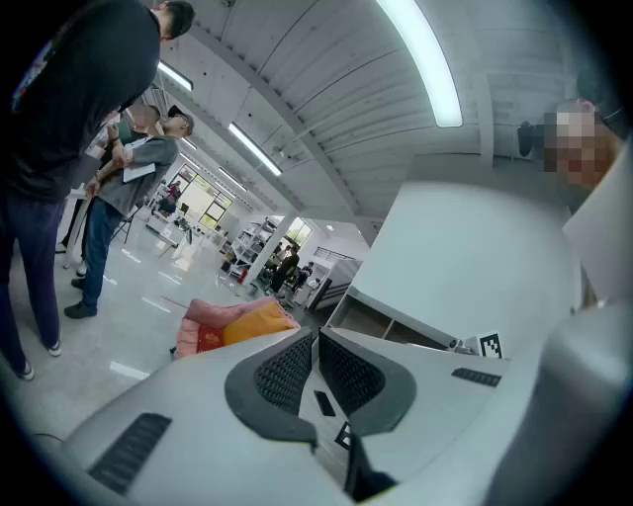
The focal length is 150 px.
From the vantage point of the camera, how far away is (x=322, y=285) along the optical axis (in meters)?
4.679

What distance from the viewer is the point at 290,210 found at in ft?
14.984

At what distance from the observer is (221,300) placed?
7.927ft

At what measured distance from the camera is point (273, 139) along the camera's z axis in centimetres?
223.6

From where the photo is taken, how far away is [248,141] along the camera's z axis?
193.6 centimetres

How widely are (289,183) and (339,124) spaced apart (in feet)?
7.372

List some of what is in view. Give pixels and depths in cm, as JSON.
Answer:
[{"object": "book", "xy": [210, 340], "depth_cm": 81.1}, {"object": "cushion", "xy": [251, 321], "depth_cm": 98.5}]

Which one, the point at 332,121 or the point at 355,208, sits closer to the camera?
the point at 332,121

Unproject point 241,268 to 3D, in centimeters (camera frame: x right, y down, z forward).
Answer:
(-234.5, 42.7, 442.2)

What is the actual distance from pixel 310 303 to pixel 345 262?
182.2 centimetres

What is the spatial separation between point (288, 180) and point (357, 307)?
3.368 metres

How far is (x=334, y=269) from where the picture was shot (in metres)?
4.808

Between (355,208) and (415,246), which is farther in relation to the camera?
(355,208)

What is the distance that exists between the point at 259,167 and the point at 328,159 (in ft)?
6.961

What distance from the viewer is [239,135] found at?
1860 mm

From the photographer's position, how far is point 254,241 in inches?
177.59

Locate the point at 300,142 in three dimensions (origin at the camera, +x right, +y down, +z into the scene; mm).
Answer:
(-222, -1554, 1779)

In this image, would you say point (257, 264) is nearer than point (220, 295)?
No
